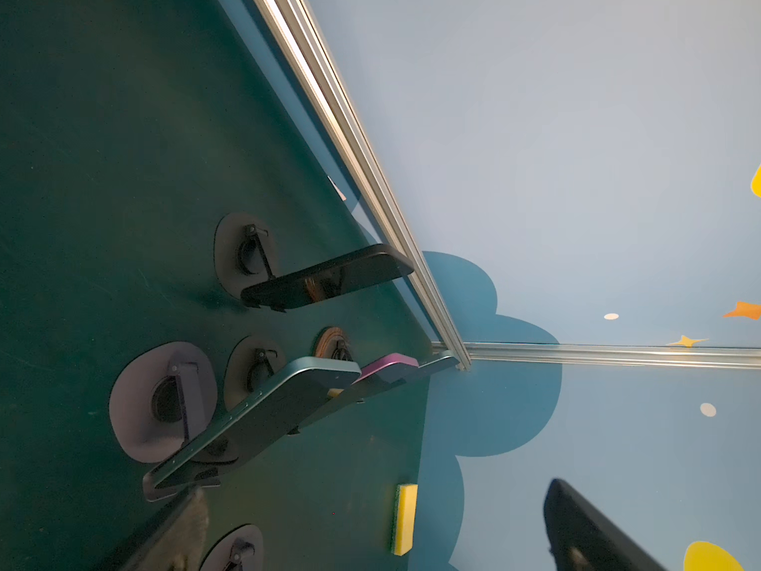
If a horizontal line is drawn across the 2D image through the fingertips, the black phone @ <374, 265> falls above it.
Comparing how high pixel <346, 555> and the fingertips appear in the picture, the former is lower.
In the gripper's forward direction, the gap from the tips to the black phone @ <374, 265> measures 0.183 meters.
